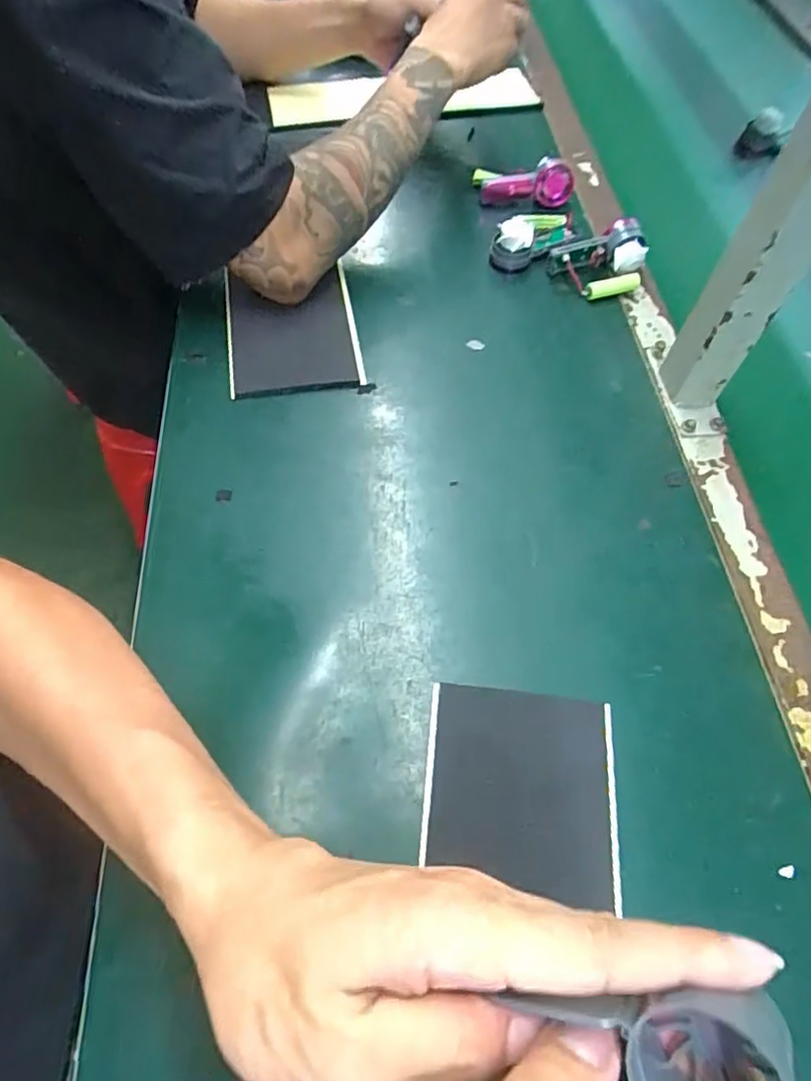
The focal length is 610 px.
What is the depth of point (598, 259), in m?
0.533
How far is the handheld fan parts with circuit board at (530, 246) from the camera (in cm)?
57.7
